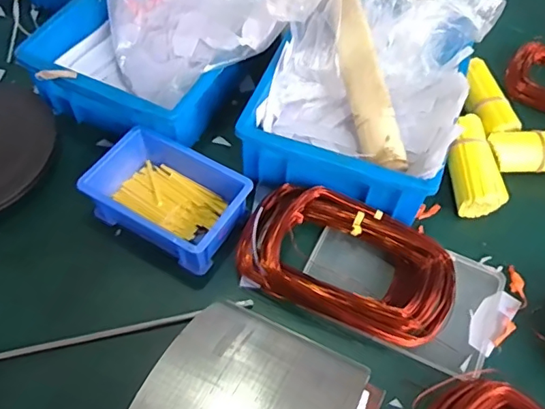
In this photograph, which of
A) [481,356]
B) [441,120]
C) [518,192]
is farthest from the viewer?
[518,192]

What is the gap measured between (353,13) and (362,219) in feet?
0.753

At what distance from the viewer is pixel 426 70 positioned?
22.29 inches

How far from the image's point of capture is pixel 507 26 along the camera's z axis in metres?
0.742

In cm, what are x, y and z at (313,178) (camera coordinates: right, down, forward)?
(4.2, -2.6, 52.2)

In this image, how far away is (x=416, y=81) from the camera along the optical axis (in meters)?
0.574

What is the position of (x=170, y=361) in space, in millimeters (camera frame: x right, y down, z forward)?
(-52, 81, 263)

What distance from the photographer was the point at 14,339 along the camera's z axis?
18.06 inches

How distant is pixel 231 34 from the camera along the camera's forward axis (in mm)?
573

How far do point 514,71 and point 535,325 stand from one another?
351 mm

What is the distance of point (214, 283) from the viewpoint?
1.672 ft

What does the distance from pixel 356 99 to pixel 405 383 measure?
0.274 meters

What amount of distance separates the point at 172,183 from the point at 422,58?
30.3 centimetres

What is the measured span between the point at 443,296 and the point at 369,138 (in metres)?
0.163

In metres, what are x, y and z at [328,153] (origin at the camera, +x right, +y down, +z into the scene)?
(0.055, -0.050, 0.507)

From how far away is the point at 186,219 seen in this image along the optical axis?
1.724 ft

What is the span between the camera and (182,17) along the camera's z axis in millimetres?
605

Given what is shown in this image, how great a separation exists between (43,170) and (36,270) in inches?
4.41

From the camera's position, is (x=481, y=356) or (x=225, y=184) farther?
(x=225, y=184)

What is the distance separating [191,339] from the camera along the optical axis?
274 mm

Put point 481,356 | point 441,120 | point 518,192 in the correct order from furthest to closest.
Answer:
1. point 518,192
2. point 441,120
3. point 481,356

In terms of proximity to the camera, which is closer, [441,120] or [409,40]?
[441,120]

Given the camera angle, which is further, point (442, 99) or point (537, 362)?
point (442, 99)
